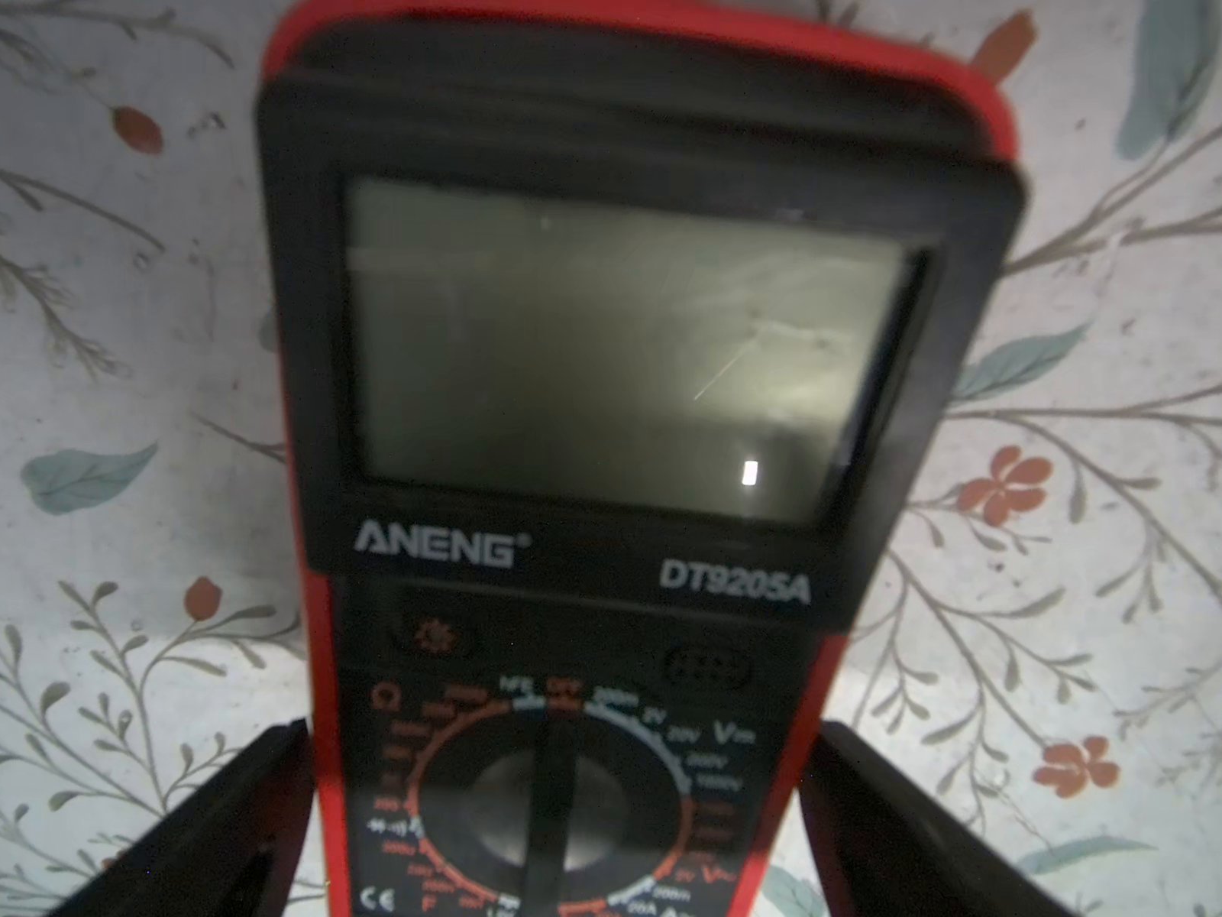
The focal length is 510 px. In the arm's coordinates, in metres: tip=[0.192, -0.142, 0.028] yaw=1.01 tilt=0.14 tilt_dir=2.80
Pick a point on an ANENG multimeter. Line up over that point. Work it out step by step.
ANENG multimeter: pixel (515, 469)
Where the gripper would land: (547, 750)
Offset right in the image ≈ -0.003 m
Offset up in the image ≈ 0.056 m
Image right, in the arm's axes = (cos(yaw), sin(yaw)) = (cos(1.01), sin(1.01)) = (0.532, 0.847)
Image up, in the arm's axes = (-sin(yaw), cos(yaw)) = (-0.847, 0.532)
Move = offset right · image right + offset up · image up = -0.003 · (0.532, 0.847) + 0.056 · (-0.847, 0.532) = (-0.049, 0.027) m
New position = tip + move = (0.192, -0.142) + (-0.049, 0.027) = (0.143, -0.115) m
Distance to move = √((-0.049)² + 0.027²) = 0.056 m
Lined up already (within 0.02 m)? 0.056 ≥ 0.02, so no
